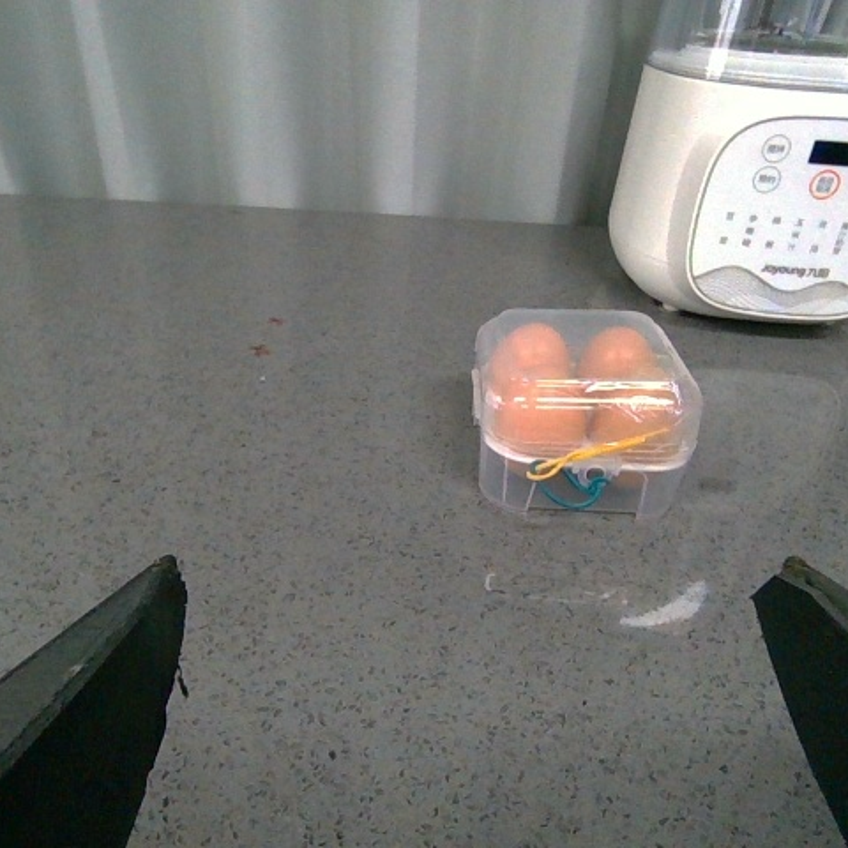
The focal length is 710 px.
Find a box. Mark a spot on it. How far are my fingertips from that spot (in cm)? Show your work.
Where the fingertips would meet: pixel (470, 583), depth ≈ 10.2 cm
Box: pixel (583, 393), depth ≈ 30.7 cm
Forward = object depth − fingertip depth = 30.7 − 10.2 = 20.5 cm
Right of the fingertips ≈ 6.7 cm
Down from the fingertips ≈ -4.0 cm
Straight-line distance = √(forward² + right² + down²) = √(20.5² + 6.7² + (-4.0)²) = 21.9 cm
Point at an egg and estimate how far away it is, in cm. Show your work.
Location: (619, 352)
Opposite edges: (583, 353), (654, 353)
Size in the image = 654 − 583 = 71 px
True size ≈ 3.4 cm
Distance from the camera = focal length × true size ÷ size in the image = 710 × 3.4 ÷ 71 = 34.0 cm
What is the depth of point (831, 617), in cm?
8.5
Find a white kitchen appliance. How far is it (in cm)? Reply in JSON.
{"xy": [792, 128], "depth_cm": 43.6}
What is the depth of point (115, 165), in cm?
74.1
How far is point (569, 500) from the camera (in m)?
0.327
